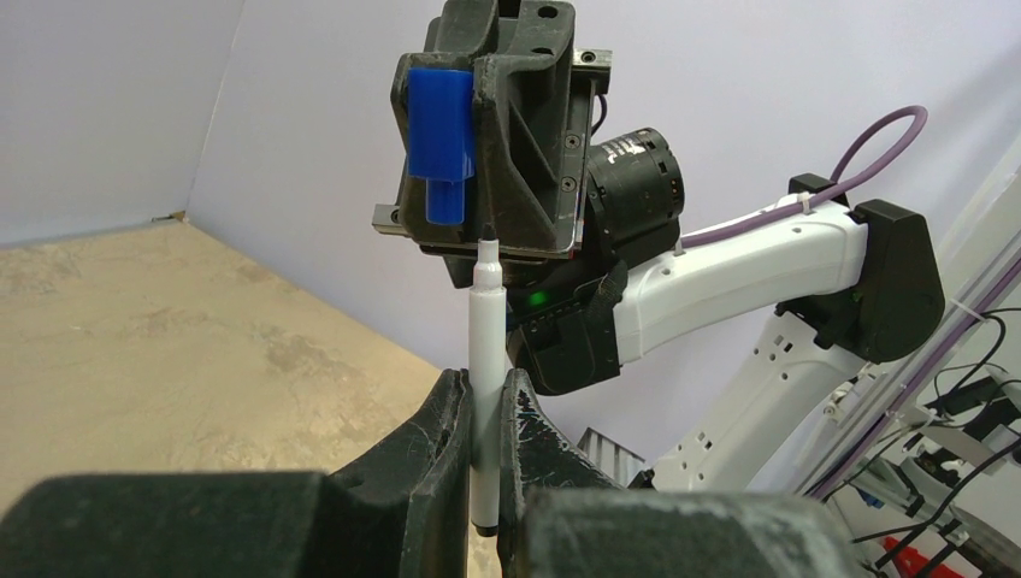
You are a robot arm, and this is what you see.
**How long would the blue cap seen at [441, 135] be if I held it up to a ruler?
a: 1.3 in
b: 2.3 in**
a

**Can the hand, opened 1 in, get around the blue cap seen at [441, 135]?
a: Yes
b: No**
a

